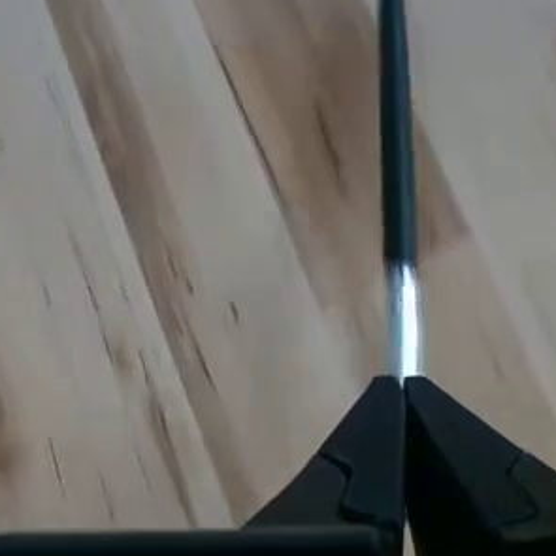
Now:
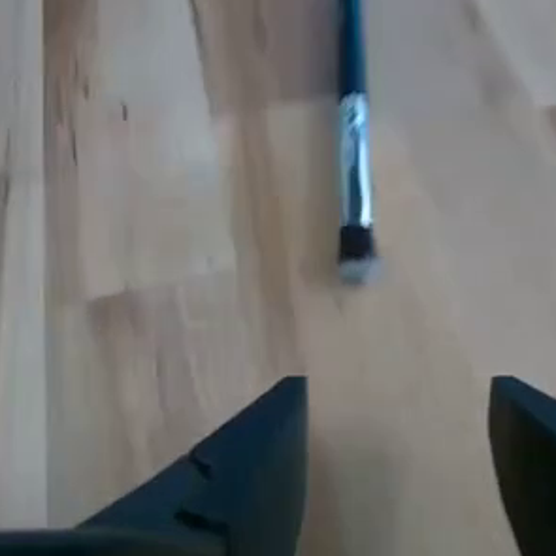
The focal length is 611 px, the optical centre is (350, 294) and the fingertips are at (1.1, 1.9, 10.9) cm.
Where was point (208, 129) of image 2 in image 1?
[321, 322]
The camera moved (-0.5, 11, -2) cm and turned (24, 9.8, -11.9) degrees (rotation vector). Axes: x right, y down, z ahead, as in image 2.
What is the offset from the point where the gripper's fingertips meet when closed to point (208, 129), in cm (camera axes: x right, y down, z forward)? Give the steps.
In image 1: (321, 322)
Lens distortion: small
Corrected for the turn = (321, 322) rotated by (-24, -9.8, 11.9) degrees = (168, 583)
Parallax in y = 583 - 129 = 454 px
Pixels from centre = 583 - 294 = 289 px
Depth = (focal length · move down - pixels from centre · move ahead) / parallax = (611 · 11 - 289 · (-2)) / 454 = (6721 - (-578)) / 454 = 7299 / 454 = 16.1 cm
Right of the camera = (x - centre x) · depth / focal length = (208 - 350) · 16.1 / 611 = -3.7 cm
Down from the camera = (y - centre y) · depth / focal length = (129 - 294) · 16.1 / 611 = -4.3 cm
Offset = (right, down, depth) - fingertips = (-3.7, -4.3, 16.1) - (1.1, 1.9, 10.9) = (-4.8, -6.2, 5.2) cm
If I closed now, would that point be between the fingertips? no
